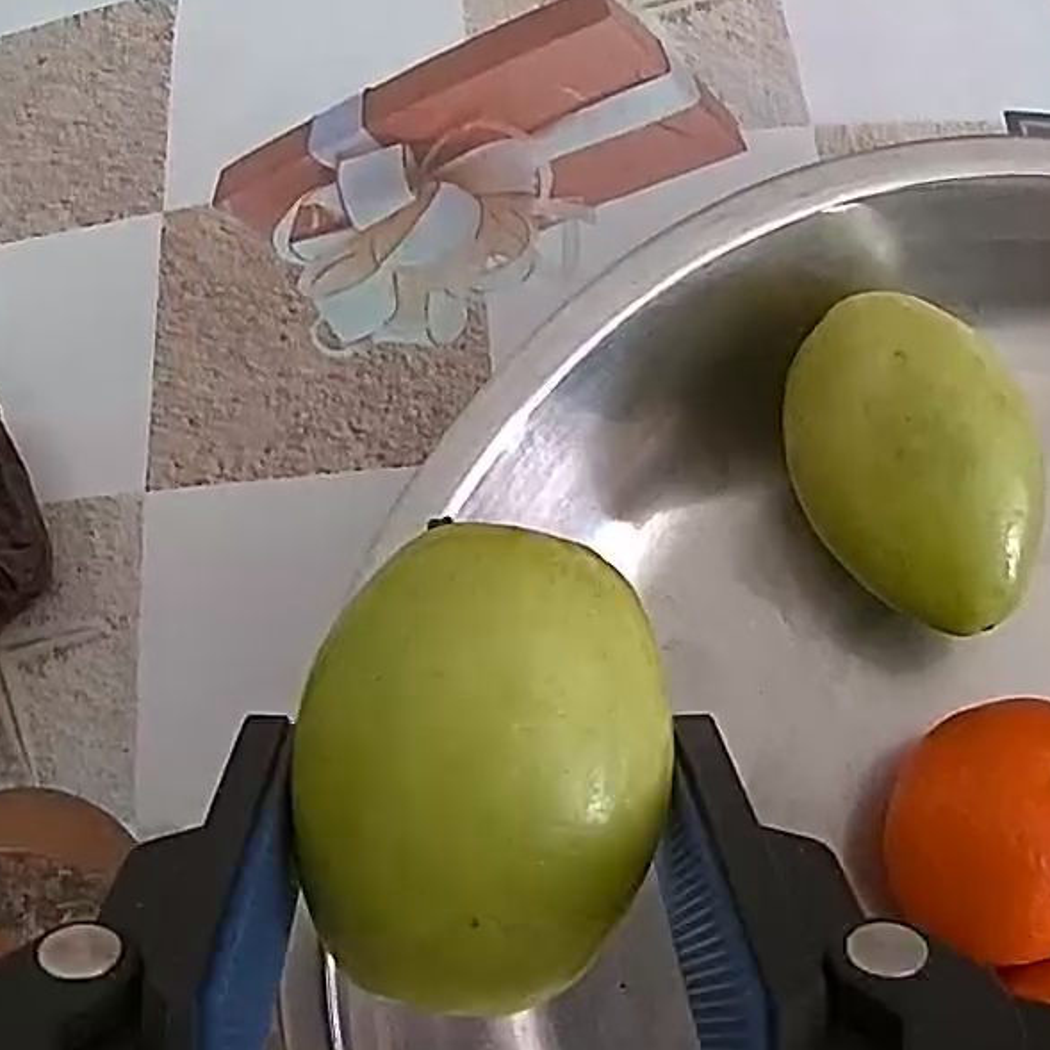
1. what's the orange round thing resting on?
a shiny metal tray
2. is the green fruit near (483, 767) over 0.057 metres wide
Reply YES or NO.
NO
3. Where along the depth axis is the green fruit near (483, 767), counting from the camera in m? A rough figure will do.
0.10 metres
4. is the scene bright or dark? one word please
bright
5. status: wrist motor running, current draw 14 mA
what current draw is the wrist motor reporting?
the wrist motor is reporting a current draw of 14 mA.
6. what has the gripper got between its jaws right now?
a green fruit
